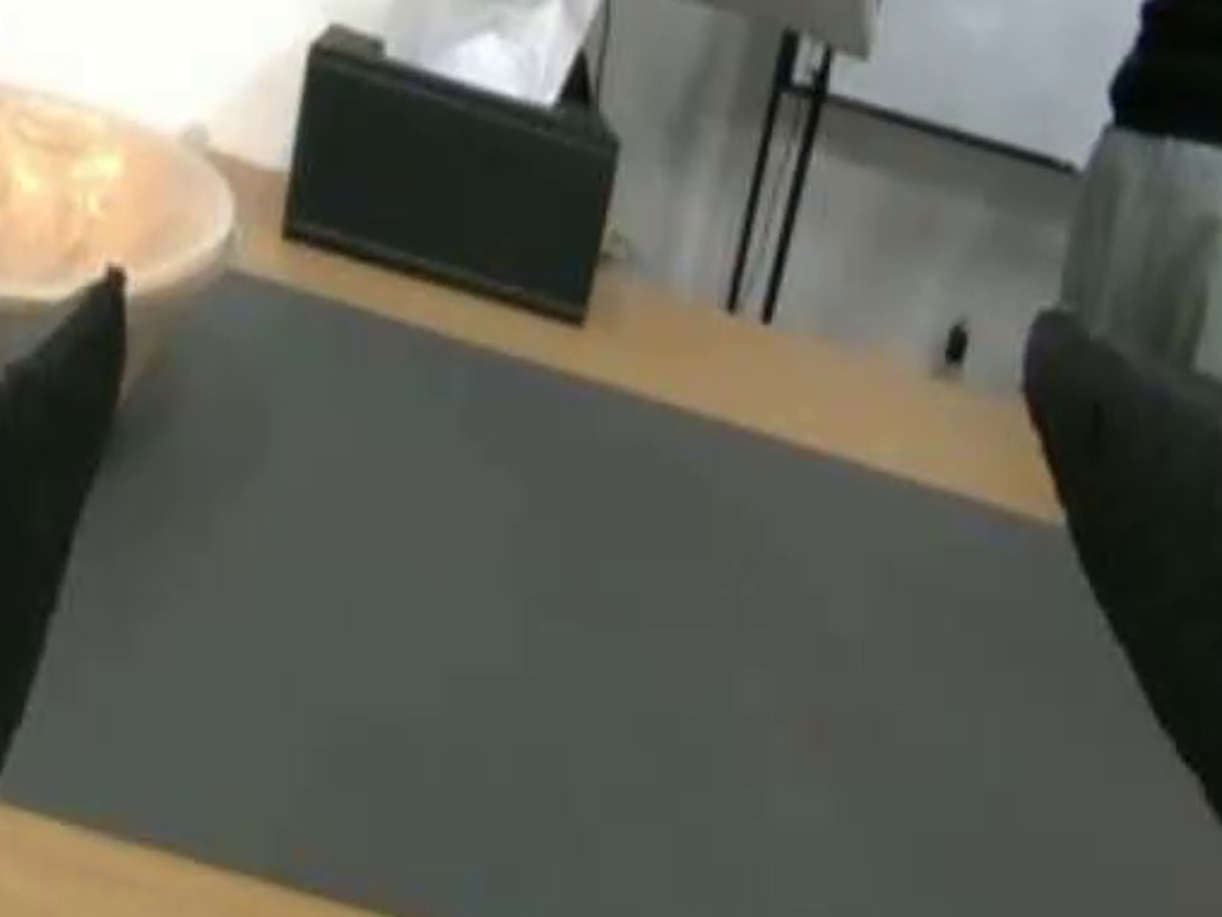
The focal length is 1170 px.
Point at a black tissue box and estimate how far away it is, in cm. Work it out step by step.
Position in the image: (439, 179)
Edges: (297, 127), (606, 219)
Apparent size = √((606 − 297)² + (219 − 127)²) = 322 px
True size ≈ 19.2 cm
Distance = focal length × true size / apparent size = 1170 × 19.2 / 322 = 69.8 cm
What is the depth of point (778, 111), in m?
2.731
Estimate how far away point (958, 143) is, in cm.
276.3
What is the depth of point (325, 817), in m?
0.307
